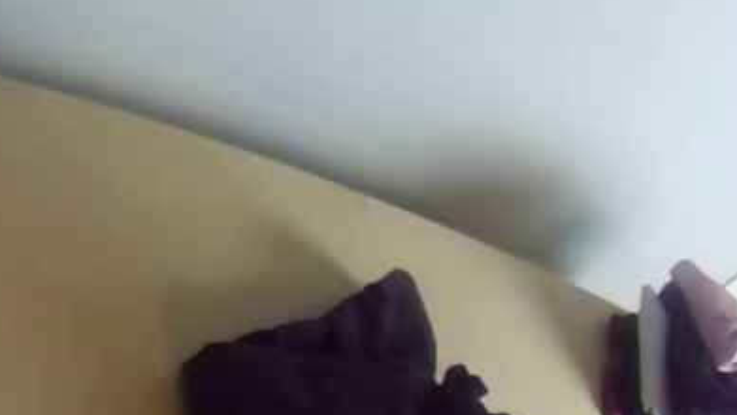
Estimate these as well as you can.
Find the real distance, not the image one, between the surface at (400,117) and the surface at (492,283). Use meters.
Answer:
0.215 meters
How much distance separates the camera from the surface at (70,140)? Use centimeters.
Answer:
48.7 centimeters
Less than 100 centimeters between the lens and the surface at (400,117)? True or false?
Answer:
true
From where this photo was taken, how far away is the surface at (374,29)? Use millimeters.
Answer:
668 millimeters
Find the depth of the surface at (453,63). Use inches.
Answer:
28.2 inches
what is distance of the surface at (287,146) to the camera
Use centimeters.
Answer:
76.6 centimeters
